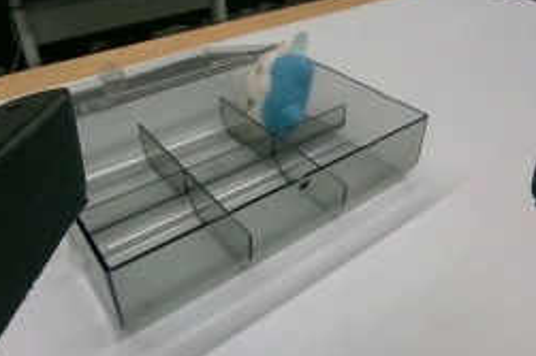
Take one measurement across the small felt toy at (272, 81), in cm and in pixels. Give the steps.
Actual size ≈ 4.1 cm
Opposite edges: (248, 80), (310, 84)
Size in the image = √((310 − 248)² + (84 − 80)²) = 62 px
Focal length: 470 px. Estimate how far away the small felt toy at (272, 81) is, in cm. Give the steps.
Distance from the camera = focal length × actual size ÷ size in the image = 470 × 4.1 ÷ 62 = 31.1 cm
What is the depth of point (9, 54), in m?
1.654
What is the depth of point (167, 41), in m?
0.530
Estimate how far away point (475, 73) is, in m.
0.410
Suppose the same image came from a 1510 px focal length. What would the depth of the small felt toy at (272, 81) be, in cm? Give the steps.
Distance from the camera = focal length × actual size ÷ size in the image = 1510 × 4.1 ÷ 62 = 99.9 cm
